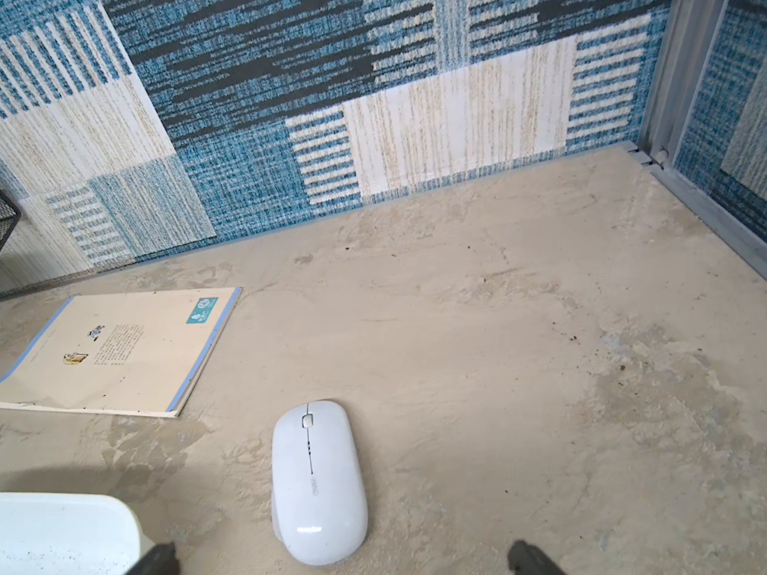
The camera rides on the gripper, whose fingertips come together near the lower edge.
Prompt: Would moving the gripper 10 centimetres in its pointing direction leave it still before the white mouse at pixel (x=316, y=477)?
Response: Yes

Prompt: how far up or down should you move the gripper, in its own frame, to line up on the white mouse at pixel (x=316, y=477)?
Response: Down: 10.5 centimetres

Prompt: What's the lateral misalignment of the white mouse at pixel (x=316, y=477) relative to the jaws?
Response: Left: 2.0 centimetres

